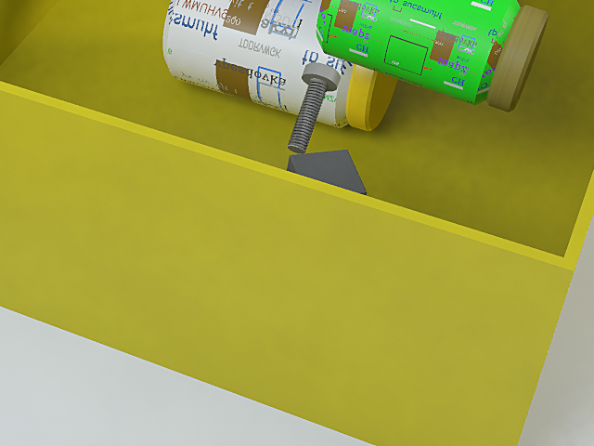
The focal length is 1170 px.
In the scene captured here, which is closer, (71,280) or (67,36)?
(71,280)

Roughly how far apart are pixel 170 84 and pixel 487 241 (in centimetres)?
36.1

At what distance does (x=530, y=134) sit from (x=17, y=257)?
33.7cm

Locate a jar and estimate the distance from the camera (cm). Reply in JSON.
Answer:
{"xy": [439, 44], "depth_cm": 60.1}

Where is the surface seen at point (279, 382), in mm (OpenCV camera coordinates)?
(-9, 80, 590)

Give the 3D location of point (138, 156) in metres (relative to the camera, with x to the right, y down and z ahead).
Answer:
(-0.069, -0.029, 0.509)

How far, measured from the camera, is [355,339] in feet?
1.77

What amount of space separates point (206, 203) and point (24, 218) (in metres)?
0.12

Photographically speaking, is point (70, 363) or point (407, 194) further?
point (407, 194)

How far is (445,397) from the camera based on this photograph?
1.784ft

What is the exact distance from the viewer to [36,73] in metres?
0.78

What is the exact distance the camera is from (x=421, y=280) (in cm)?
49.3

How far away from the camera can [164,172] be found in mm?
509

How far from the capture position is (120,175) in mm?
523

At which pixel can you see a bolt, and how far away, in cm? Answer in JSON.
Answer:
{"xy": [312, 102], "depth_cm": 58.7}

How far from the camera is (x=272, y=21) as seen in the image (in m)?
0.70

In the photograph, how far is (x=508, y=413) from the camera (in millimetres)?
534

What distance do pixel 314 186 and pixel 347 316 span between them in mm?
77

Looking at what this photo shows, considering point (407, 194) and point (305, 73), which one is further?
point (407, 194)
